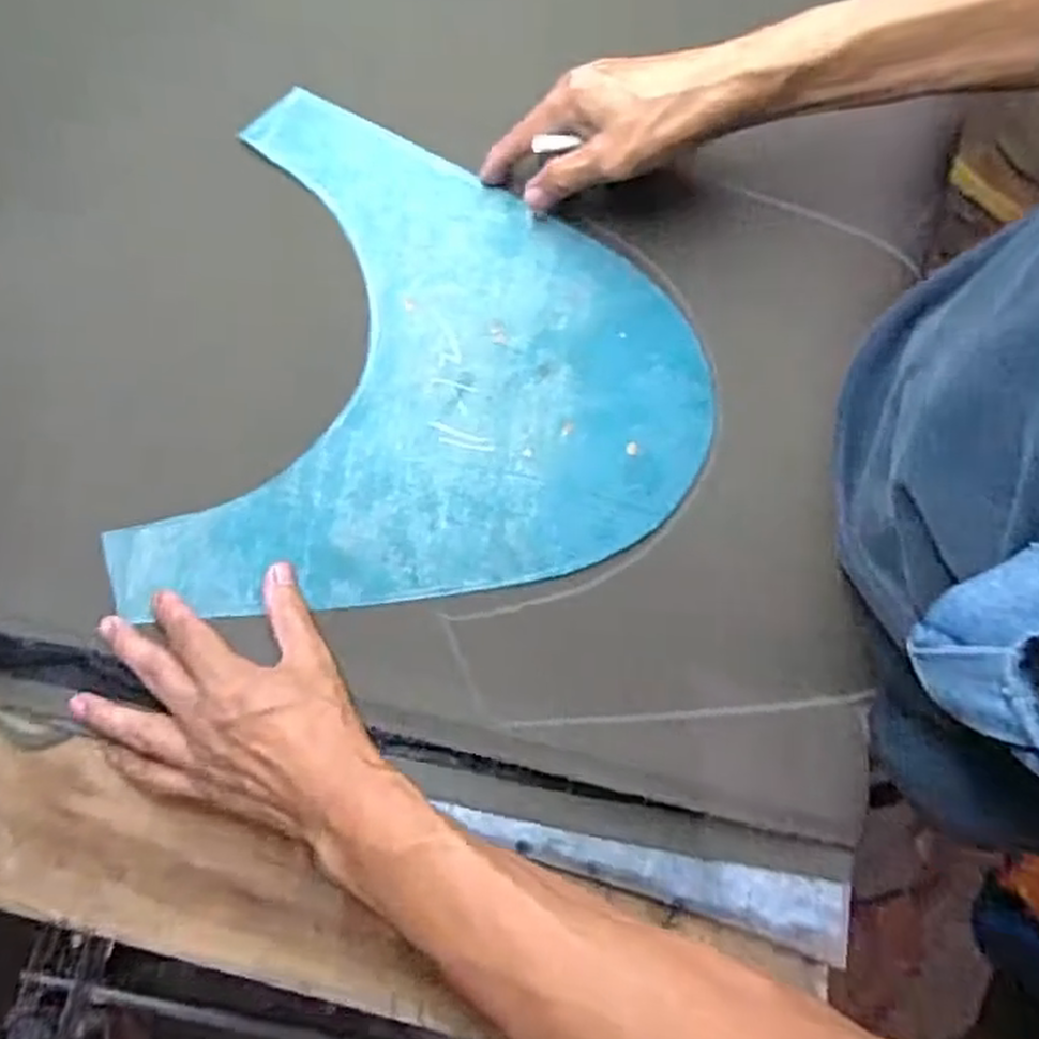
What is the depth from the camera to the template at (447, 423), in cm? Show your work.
Edge pixels: (107, 534), (655, 530)
Actual size parallel to the image plane ≈ 32.4 cm
Apparent size = √((655 - 107)² + (534 - 530)²) = 548 px
Focal length ≈ 840 px
Depth = focal length × actual size / apparent size = 840 × 32.4 / 548 = 49.7 cm
